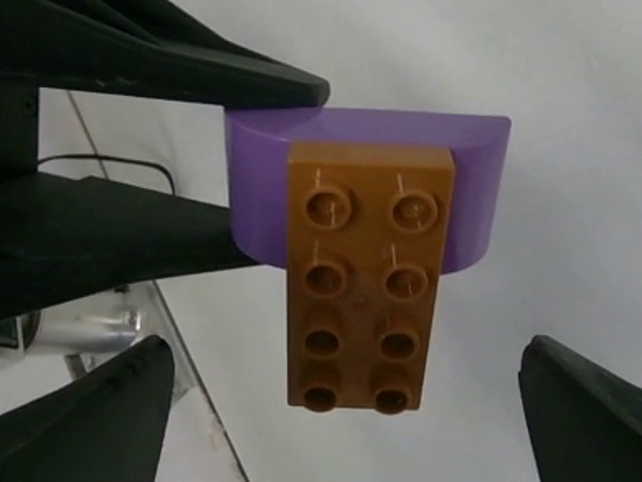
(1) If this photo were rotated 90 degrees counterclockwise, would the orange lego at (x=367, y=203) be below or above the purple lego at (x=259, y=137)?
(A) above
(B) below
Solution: (A) above
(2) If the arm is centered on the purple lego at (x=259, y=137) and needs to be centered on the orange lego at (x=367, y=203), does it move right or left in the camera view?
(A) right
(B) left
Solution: (A) right
